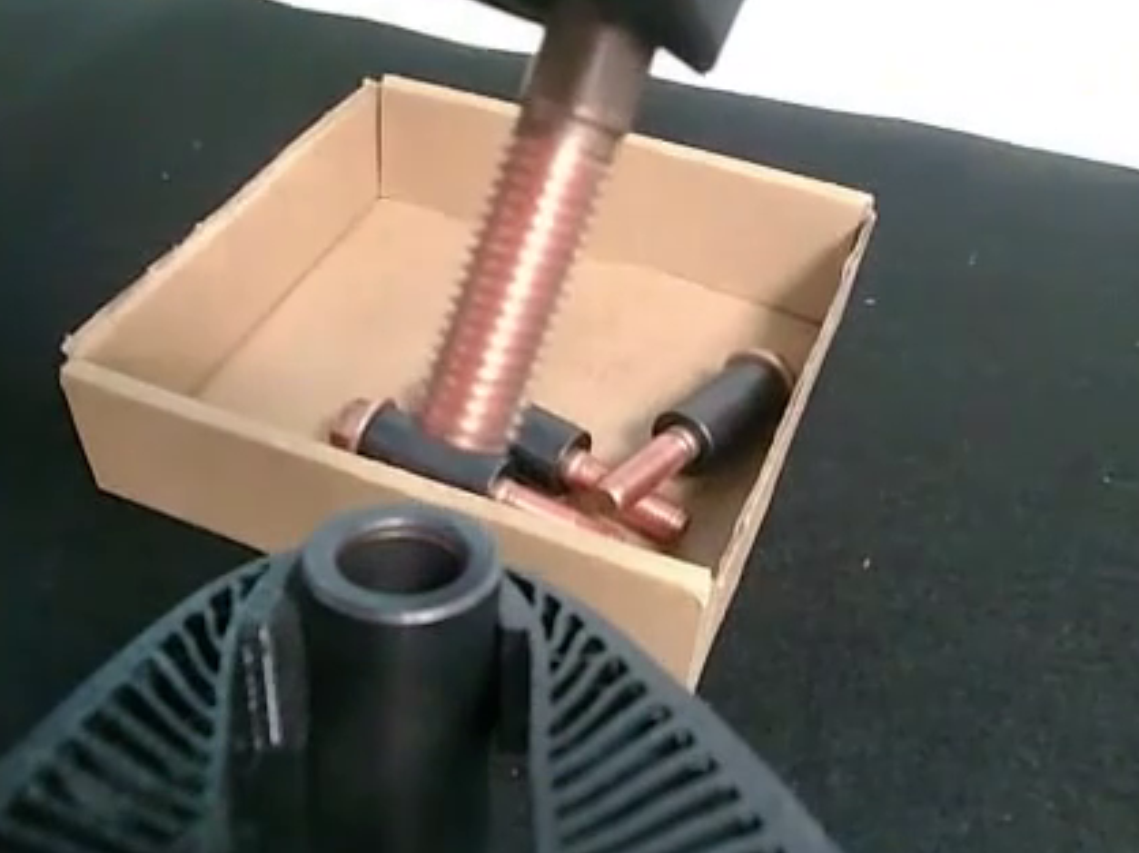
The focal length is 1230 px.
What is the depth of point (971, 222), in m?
0.418
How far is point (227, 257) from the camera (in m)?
0.339
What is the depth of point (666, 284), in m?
0.381
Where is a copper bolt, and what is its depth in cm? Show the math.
Position in the image: (587, 72)
Opposite edges: (463, 448), (605, 22)
Size in the image = sqrt((605 - 463)**2 + (448 - 22)**2) = 449 px
Real size ~ 4.4 cm
Distance = focal length * real size / size in the image = 1230 * 4.4 / 449 = 12.1 cm
